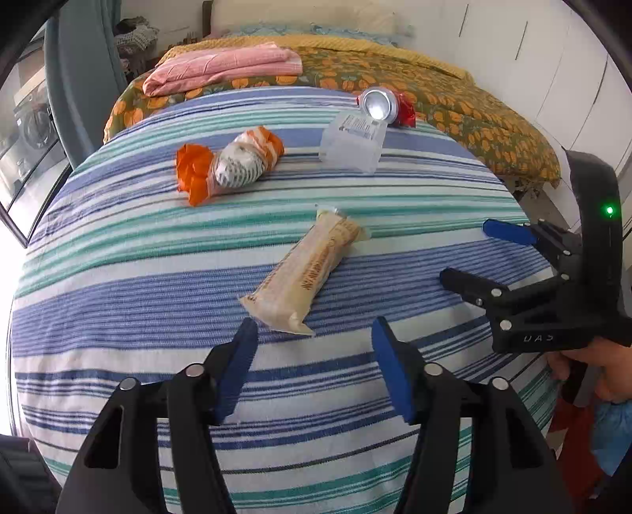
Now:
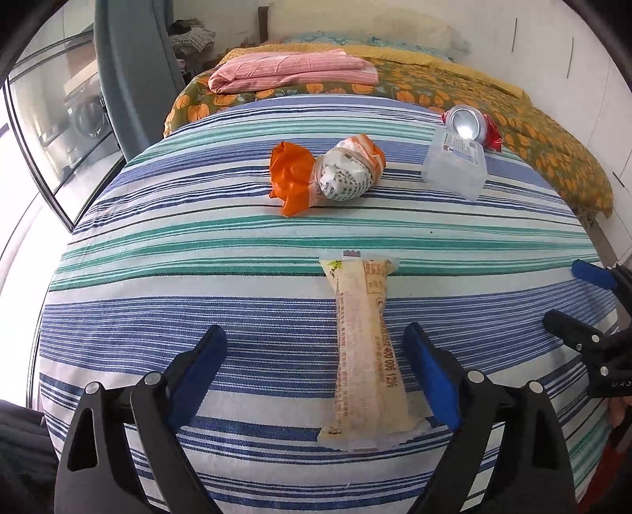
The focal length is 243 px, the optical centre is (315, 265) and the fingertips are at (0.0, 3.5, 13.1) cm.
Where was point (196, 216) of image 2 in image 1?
[126, 214]
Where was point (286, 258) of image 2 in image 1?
[189, 240]
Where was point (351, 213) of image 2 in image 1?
[246, 196]
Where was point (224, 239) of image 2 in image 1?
[144, 231]
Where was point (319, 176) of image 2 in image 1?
[215, 169]
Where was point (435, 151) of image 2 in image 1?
[330, 133]
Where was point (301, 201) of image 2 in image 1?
[202, 192]
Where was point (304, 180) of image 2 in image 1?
[204, 174]
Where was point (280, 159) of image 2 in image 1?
[184, 159]
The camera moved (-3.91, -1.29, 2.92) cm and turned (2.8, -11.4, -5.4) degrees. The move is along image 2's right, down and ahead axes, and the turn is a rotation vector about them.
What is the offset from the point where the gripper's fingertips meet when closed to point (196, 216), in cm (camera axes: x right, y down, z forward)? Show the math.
Match in image 1: (126, 214)
Lens distortion: too large to triangulate
Depth ≈ 17.4 cm
Right of the camera ≈ -9.4 cm
Down from the camera ≈ -3.9 cm
From the fingertips = (right, down, depth) - fingertips = (-9.4, -3.9, 17.4) - (0.0, 3.5, 13.1) = (-9.4, -7.4, 4.3) cm
Between the fingers? no
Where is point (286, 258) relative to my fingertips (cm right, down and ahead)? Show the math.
Match in image 1: (189, 240)
Lens distortion: too large to triangulate
Depth ≈ 14.8 cm
Right of the camera = (x - centre x) * depth / focal length = (286 - 315) * 14.8 / 243 = -1.8 cm
Down from the camera = (y - centre y) * depth / focal length = (258 - 265) * 14.8 / 243 = -0.4 cm
From the fingertips = (right, down, depth) - fingertips = (-1.8, -0.4, 14.8) - (0.0, 3.5, 13.1) = (-1.8, -3.9, 1.7) cm
Between the fingers? no
